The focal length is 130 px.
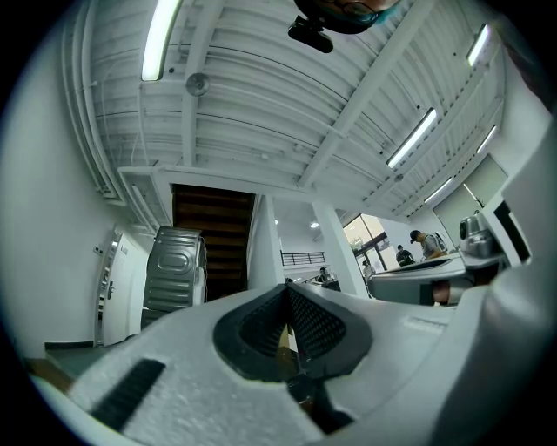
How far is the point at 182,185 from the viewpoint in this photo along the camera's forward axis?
1617 millimetres

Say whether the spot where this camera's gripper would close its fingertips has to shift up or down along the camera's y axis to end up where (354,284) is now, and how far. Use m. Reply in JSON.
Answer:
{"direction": "down", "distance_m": 0.681}

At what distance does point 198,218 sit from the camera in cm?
188.2

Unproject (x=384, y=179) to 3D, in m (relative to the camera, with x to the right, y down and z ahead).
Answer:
(2.185, -0.857, 2.294)

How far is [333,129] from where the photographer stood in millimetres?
1200

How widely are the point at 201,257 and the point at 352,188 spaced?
9.111ft

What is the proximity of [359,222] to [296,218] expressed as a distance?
348.6cm

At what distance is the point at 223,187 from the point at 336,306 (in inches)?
71.78

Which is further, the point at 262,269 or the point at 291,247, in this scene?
the point at 291,247

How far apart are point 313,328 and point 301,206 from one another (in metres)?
5.60

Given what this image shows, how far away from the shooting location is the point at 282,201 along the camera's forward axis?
16.913ft

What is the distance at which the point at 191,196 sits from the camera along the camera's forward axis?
5.474 feet

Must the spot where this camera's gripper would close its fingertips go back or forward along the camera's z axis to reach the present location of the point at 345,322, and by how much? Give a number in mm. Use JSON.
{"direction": "back", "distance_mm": 59}

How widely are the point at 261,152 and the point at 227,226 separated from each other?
127.8cm

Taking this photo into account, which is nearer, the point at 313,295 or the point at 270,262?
the point at 313,295

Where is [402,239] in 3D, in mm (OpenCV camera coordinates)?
(5222, 848, 4415)

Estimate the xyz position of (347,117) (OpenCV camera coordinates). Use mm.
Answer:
(752, -1165, 1158)

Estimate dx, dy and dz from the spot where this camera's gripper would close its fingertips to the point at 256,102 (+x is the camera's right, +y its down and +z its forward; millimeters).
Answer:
(-260, -1262, 952)

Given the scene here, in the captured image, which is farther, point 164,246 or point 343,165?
point 343,165

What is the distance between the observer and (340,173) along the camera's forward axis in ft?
6.76

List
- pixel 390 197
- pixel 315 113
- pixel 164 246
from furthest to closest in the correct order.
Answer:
pixel 390 197 → pixel 315 113 → pixel 164 246

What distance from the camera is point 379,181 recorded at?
2319 mm

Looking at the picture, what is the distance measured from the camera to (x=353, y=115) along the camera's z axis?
1106mm

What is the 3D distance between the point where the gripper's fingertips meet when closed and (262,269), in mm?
1737

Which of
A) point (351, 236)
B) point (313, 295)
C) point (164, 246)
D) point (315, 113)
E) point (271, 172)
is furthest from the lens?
point (351, 236)

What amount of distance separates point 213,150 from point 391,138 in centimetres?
261.2

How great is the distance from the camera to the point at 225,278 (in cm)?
234.1
